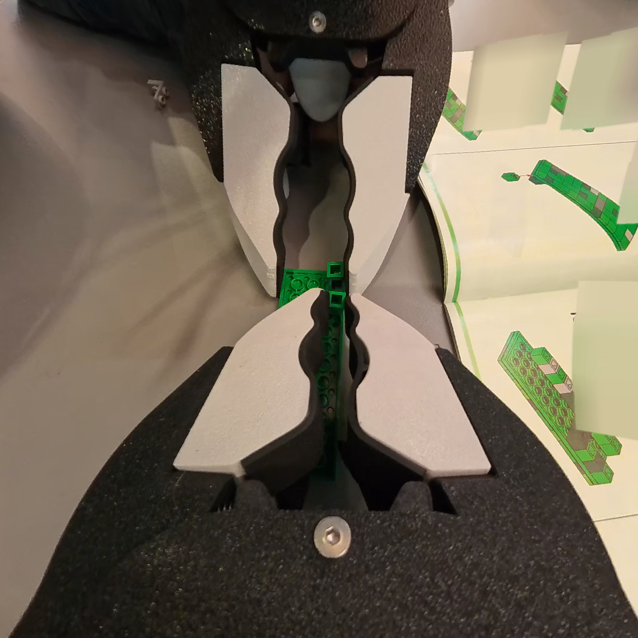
Point (451, 106) is further than point (64, 381) by how much in inches? Reply in plain English.
2.0 inches farther.

What's the camera's distance to point (365, 40) in inches? Reply in plain English.
It's about 4.3 inches away.

how far is it point (480, 300) to point (365, 40)
I need it in inches. Reply in plain English.
Looks like 4.7 inches.

Give me the depth of point (166, 470). I need it in inches. Reply in plain English.
Roughly 2.5 inches from the viewpoint.

Depth to point (480, 300), please. I need it in inches. Reply in plain English.
Approximately 6.2 inches.

Looking at this photo, what's the depth of point (112, 128) in inches? Reply in plain English.
8.1 inches or so.

